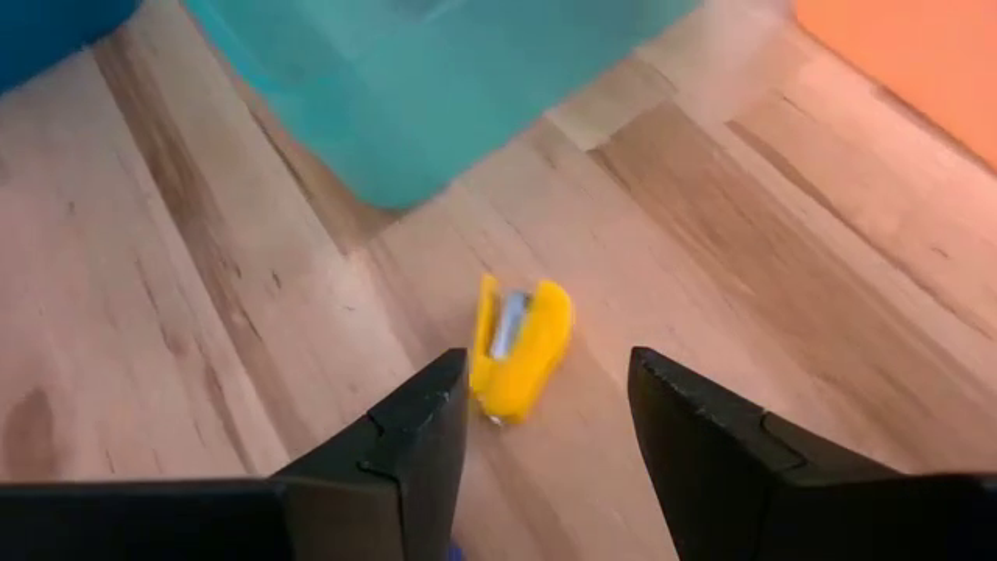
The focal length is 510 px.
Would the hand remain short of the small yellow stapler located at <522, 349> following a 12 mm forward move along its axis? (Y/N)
Y
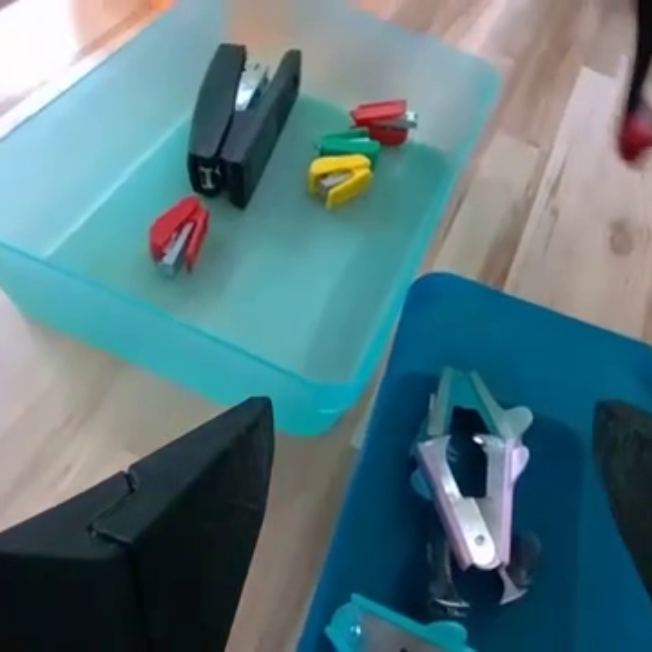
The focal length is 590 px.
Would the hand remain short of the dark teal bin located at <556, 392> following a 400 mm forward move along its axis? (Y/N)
N
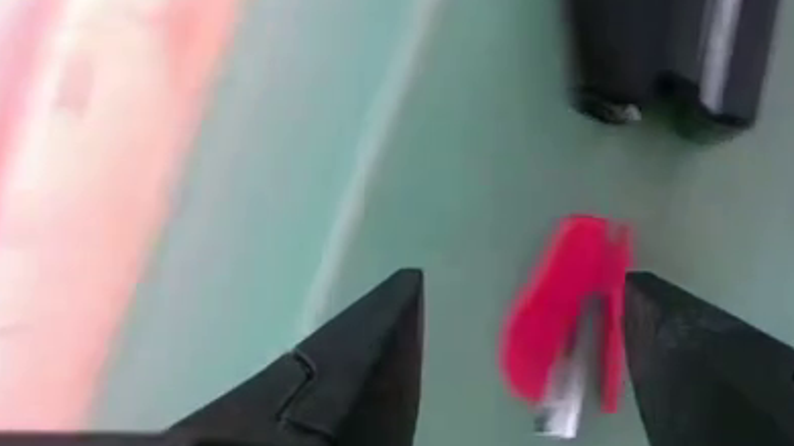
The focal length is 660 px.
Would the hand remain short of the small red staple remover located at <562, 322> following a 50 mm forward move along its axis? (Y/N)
N
